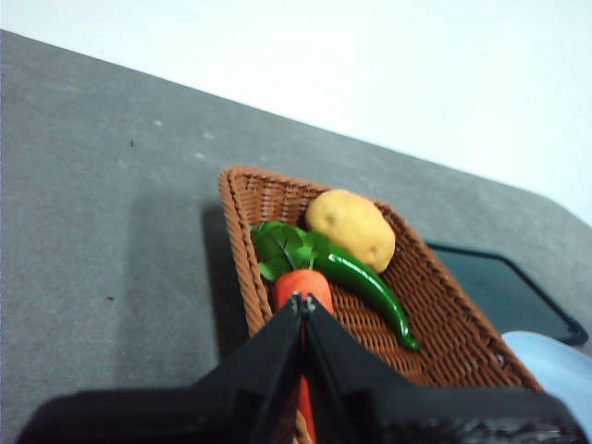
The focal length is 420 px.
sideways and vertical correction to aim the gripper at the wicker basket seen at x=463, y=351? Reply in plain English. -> Just 12.1 centimetres right and 13.0 centimetres down.
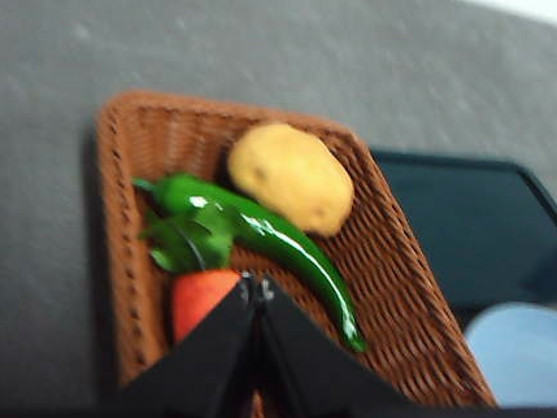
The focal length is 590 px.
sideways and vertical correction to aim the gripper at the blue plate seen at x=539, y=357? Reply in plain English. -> Just 20.9 centimetres right and 20.8 centimetres down.
